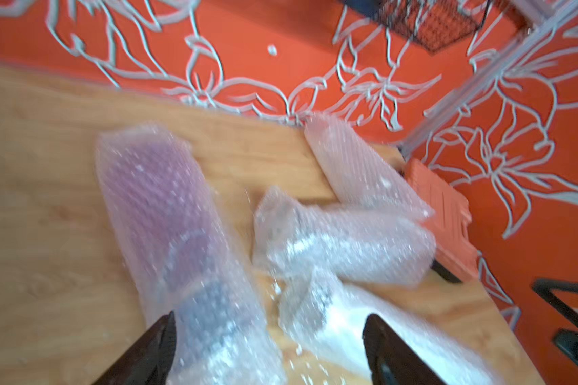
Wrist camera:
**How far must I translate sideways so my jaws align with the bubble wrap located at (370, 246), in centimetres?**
14.0 centimeters right.

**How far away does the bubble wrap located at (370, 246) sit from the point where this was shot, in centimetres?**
31.4 centimeters.

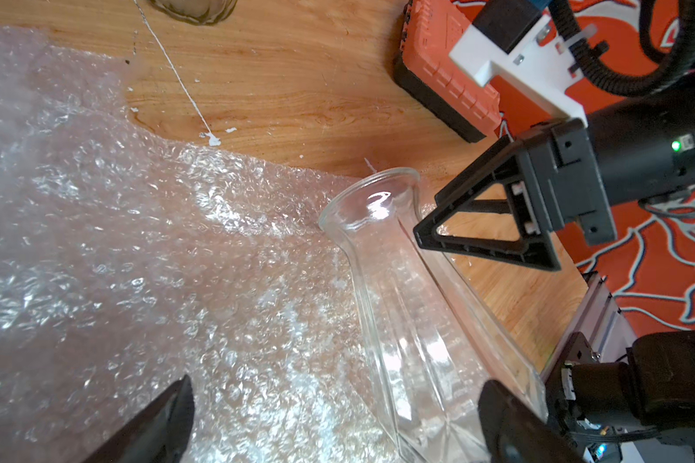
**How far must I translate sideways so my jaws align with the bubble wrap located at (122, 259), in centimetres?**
13.2 centimeters left.

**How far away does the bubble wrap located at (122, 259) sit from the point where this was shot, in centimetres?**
17.9 centimeters.

